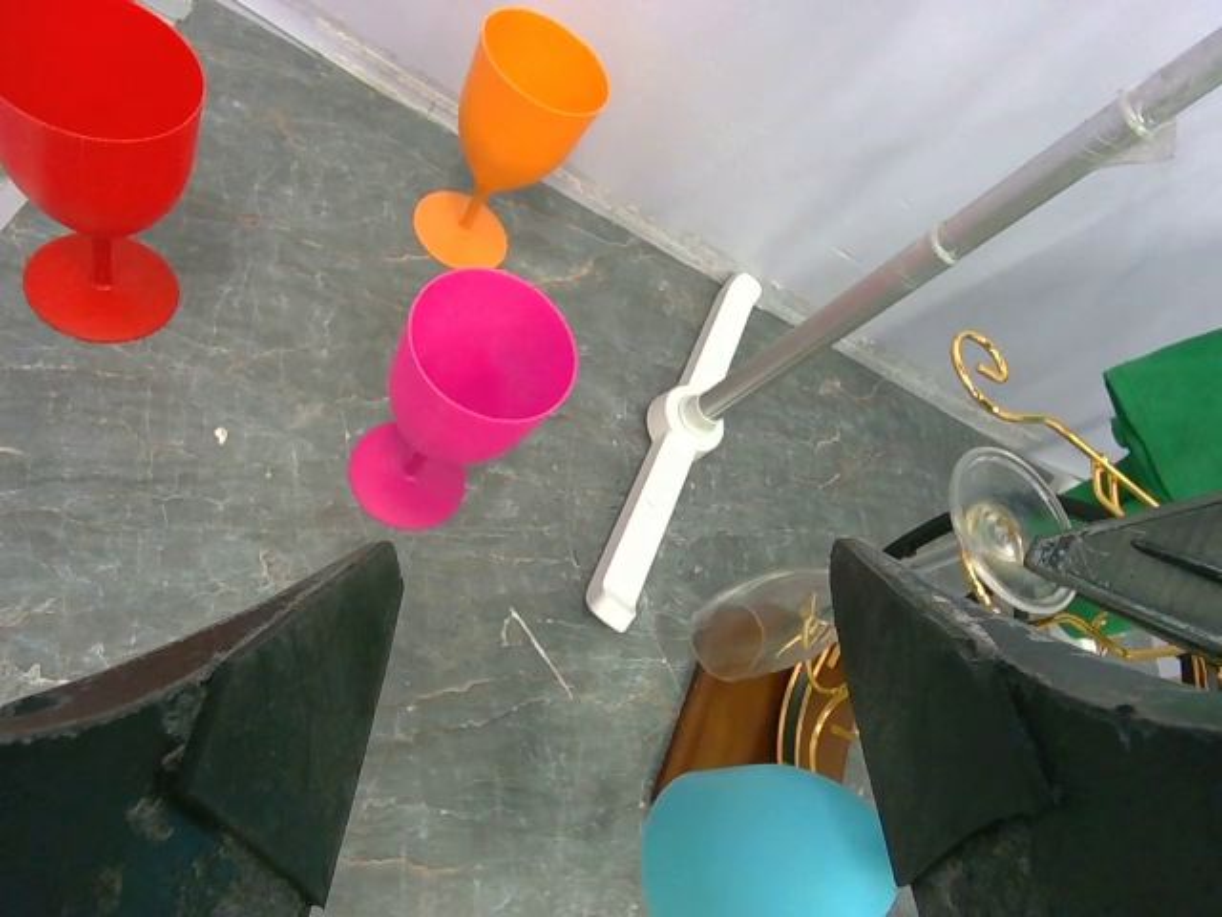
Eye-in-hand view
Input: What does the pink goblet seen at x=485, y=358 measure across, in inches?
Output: 2.7 inches
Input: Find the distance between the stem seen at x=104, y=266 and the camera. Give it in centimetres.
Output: 41.0 centimetres
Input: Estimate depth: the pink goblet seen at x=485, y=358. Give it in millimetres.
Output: 413 millimetres
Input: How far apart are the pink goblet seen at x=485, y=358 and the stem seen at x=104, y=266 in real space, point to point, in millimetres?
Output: 219 millimetres
